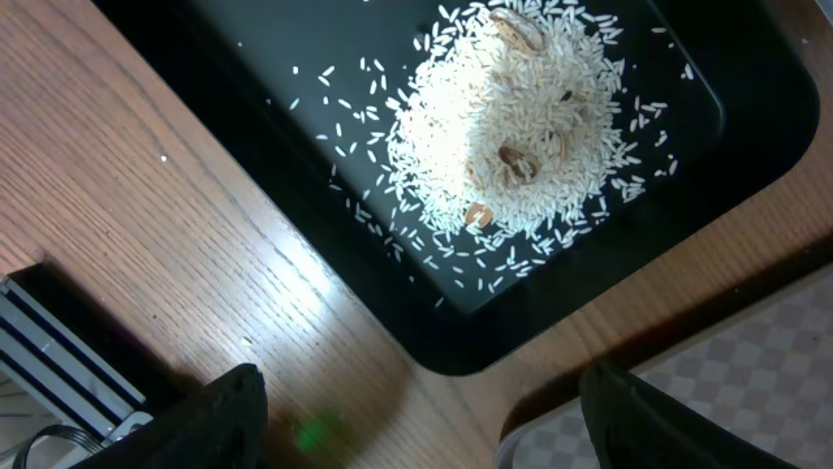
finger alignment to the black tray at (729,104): Right by 13.5 centimeters and up by 4.3 centimeters.
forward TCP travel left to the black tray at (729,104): 11.8 centimeters.
